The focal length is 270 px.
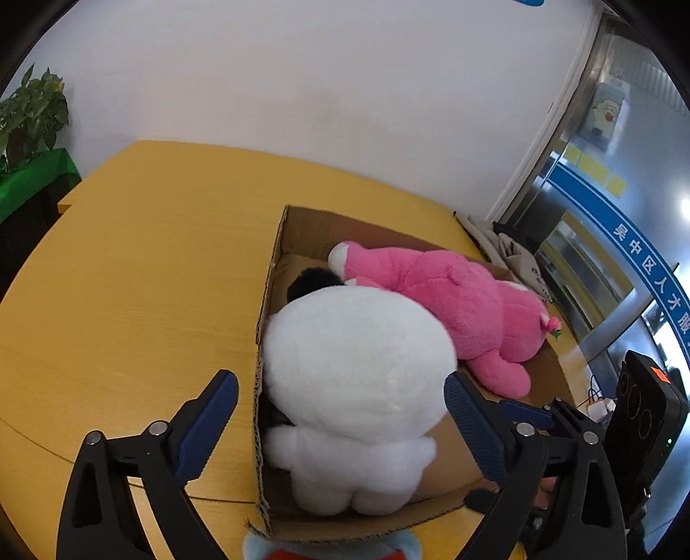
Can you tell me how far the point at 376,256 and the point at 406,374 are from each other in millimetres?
212

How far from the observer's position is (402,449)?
16.5 cm

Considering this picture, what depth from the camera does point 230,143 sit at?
635 millimetres

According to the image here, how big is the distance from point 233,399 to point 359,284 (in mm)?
211

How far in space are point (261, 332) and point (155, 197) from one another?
1.299 ft

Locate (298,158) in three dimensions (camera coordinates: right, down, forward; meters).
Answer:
(-0.128, -0.420, 0.717)

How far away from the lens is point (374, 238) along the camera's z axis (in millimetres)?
373

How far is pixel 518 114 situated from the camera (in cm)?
61.7

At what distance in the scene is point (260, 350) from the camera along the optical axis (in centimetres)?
18.5

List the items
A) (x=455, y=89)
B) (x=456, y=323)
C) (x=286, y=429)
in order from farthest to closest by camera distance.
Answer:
(x=455, y=89) → (x=456, y=323) → (x=286, y=429)

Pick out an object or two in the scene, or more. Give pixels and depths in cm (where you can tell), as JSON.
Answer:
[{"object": "green-draped stand", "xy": [35, 181]}, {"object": "leafy potted plant", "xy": [30, 112]}, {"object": "yellow wood-grain counter", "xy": [142, 267], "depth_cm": 27.6}, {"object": "cartoon poster", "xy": [606, 114]}, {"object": "plain white wall", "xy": [302, 86], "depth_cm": 54.7}, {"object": "blue band", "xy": [638, 241]}]

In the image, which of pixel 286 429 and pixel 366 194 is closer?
pixel 286 429

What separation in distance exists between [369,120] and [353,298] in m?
0.702

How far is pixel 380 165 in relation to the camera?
770 mm

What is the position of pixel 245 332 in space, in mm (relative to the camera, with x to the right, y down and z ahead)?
(-106, 39, 278)

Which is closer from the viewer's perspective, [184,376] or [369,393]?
[369,393]

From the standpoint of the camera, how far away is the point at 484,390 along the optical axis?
330 millimetres

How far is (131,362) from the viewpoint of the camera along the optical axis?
0.199m
